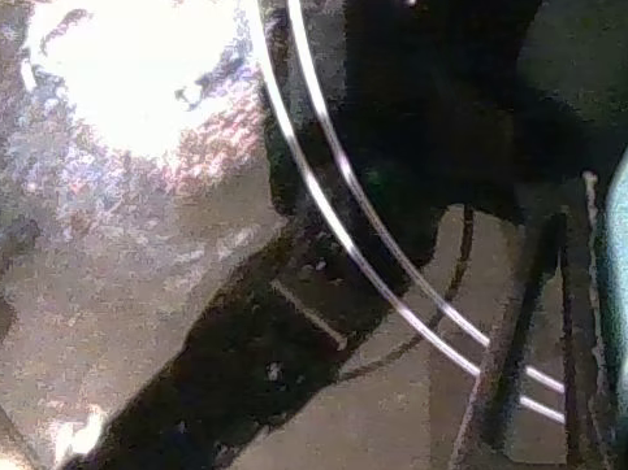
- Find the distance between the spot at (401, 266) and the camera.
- 13.8 cm
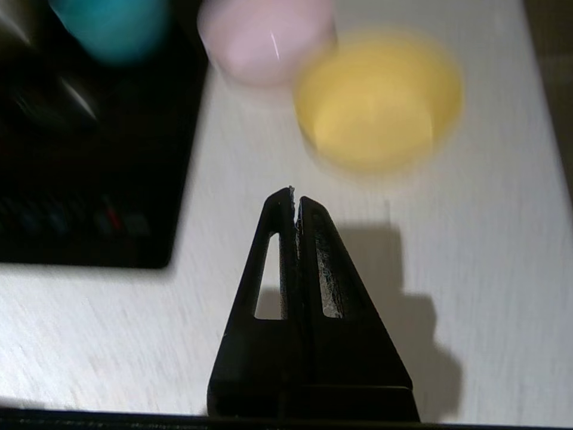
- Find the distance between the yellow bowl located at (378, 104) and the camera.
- 33.2 cm
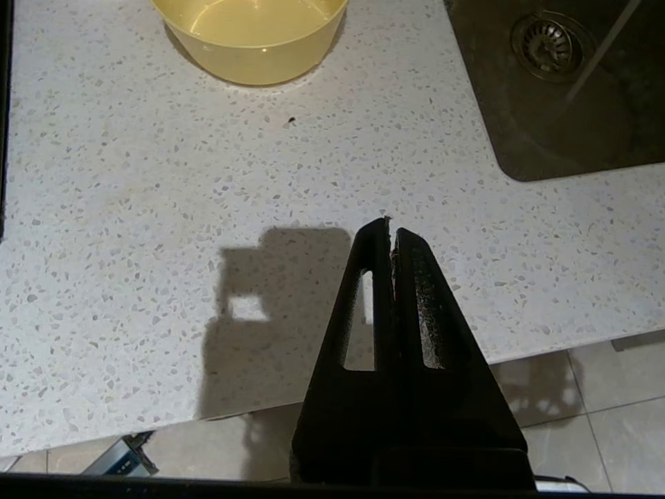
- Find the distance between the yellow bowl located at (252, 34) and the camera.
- 30.4 cm
